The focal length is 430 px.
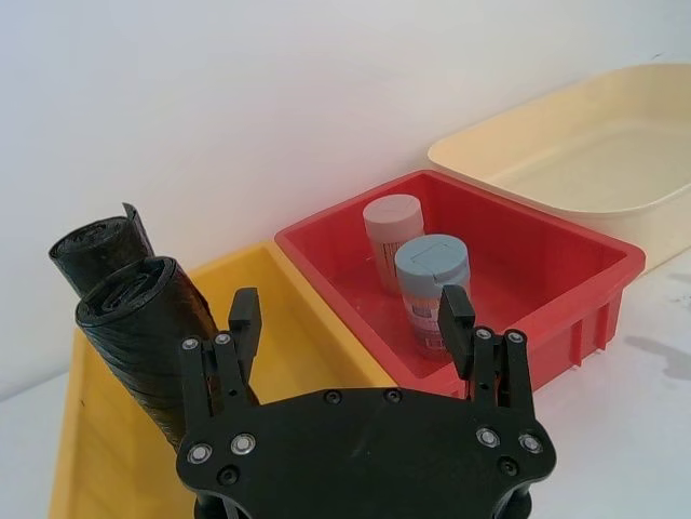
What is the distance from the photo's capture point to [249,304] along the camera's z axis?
0.164 meters

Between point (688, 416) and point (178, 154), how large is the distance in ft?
1.442

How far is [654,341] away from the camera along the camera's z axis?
30.9 cm

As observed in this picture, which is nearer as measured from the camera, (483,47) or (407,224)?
(407,224)

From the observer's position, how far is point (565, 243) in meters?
0.330

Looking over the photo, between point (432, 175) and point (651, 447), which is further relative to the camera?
point (432, 175)

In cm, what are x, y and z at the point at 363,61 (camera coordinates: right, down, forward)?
(2.0, -21.2, 44.9)

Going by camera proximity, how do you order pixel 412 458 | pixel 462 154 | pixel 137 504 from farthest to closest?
pixel 462 154
pixel 137 504
pixel 412 458

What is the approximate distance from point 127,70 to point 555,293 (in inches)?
15.97

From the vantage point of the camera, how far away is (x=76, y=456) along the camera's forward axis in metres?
0.248

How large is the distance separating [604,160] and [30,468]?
2.315 ft

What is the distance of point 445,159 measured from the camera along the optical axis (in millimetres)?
521

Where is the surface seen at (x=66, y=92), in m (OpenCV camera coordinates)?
(-0.222, -0.135, 0.336)

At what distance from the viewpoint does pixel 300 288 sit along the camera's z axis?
0.344 metres

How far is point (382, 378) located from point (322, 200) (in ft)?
0.942

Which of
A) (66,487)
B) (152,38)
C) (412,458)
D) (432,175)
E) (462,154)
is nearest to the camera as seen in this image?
(412,458)

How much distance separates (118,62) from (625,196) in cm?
53.7

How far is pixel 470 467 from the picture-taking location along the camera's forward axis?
101 millimetres

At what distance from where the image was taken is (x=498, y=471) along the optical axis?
0.100 meters

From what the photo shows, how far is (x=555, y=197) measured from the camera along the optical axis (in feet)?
1.704

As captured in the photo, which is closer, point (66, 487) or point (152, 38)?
point (66, 487)

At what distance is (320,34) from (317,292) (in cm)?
26.2

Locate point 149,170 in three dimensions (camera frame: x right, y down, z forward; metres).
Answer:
(-0.181, -0.084, 0.392)
